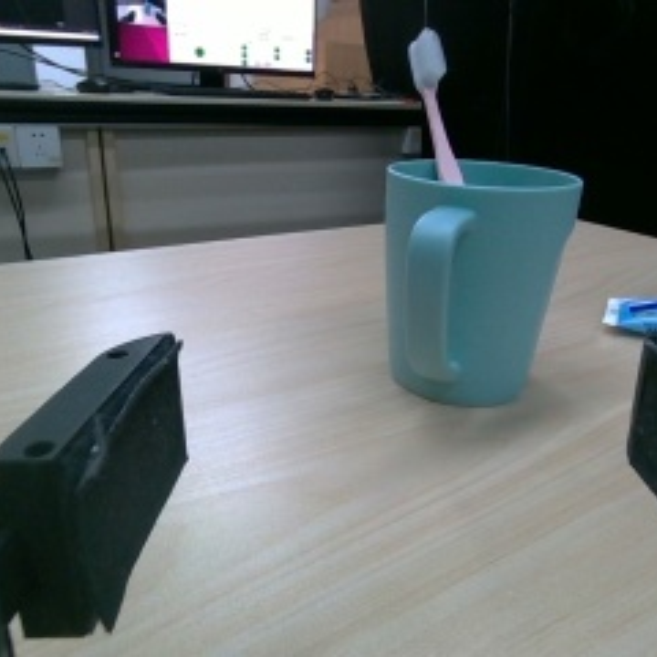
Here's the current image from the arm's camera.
Planning a pinch grasp on the mug at pixel (474, 234): how wide is it? Use a full sentence.
=> To grasp the mug at pixel (474, 234), the gripper must open about 72 mm.
Need depth of the mug at pixel (474, 234) from the camera. Use a full sentence.
=> In this image, the depth of the mug at pixel (474, 234) is roughly 234 mm.
Tell me the distance between the mug at pixel (474, 234) and the toothbrush at pixel (425, 53). Use a full sentence.
=> Taking depth into account, the mug at pixel (474, 234) and the toothbrush at pixel (425, 53) are 124 mm apart.
